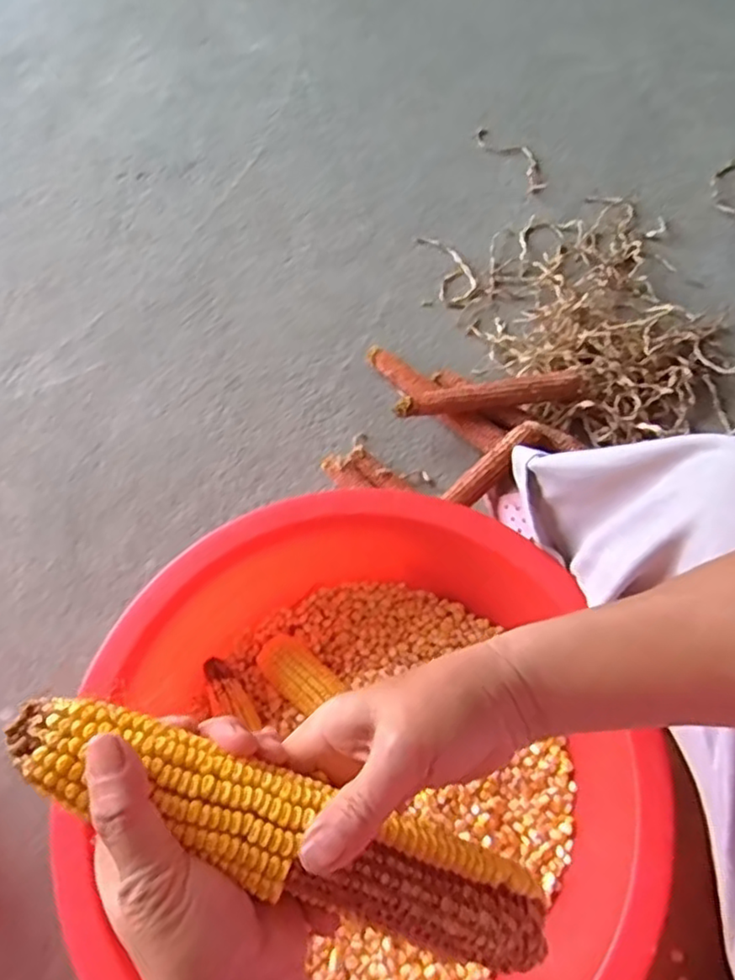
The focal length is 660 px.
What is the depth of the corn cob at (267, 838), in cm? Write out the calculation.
Edges: (6, 729), (544, 939)
Actual size ≈ 24.3 cm
Size in pixels = sqrt((544 - 6)^2 + (939 - 729)^2) = 578 px
Depth = focal length * actual size / size in pixels = 660 * 24.3 / 578 = 27.7 cm
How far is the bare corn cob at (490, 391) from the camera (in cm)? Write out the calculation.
Edges: (395, 409), (586, 383)
Actual size ≈ 24.4 cm
Size in pixels = sqrt((586 - 395)^2 + (409 - 383)^2) = 193 px
Depth = focal length * actual size / size in pixels = 660 * 24.4 / 193 = 83.4 cm
